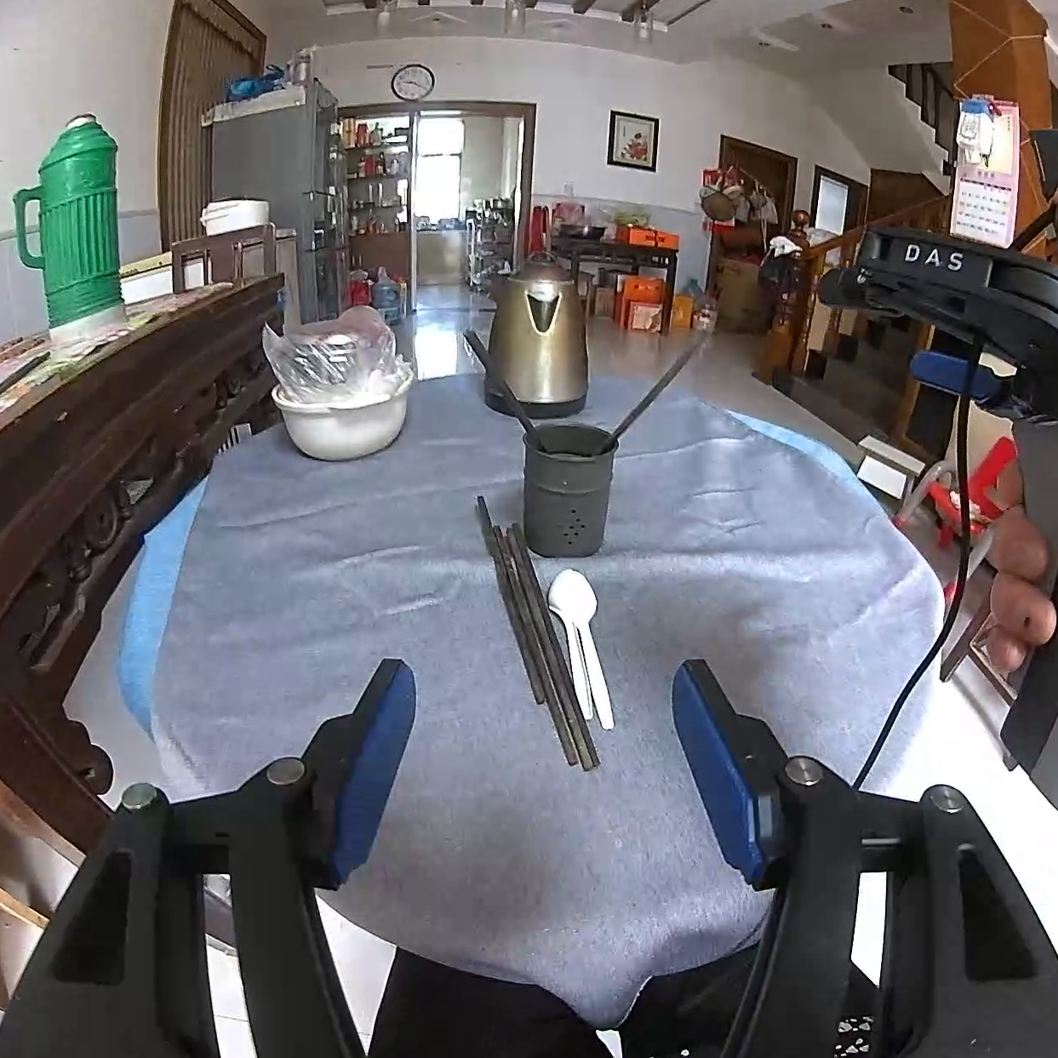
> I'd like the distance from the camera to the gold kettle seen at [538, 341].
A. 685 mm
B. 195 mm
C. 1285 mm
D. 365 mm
A. 685 mm
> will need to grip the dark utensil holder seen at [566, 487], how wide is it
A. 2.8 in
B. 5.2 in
A. 2.8 in
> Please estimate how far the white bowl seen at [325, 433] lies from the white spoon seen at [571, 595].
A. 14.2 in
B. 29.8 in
A. 14.2 in
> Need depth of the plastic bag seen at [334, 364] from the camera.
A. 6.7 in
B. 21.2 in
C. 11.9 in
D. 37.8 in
B. 21.2 in
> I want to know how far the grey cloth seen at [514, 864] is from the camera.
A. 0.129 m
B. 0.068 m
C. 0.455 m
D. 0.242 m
D. 0.242 m
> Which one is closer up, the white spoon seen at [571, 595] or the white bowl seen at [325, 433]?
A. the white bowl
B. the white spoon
B. the white spoon
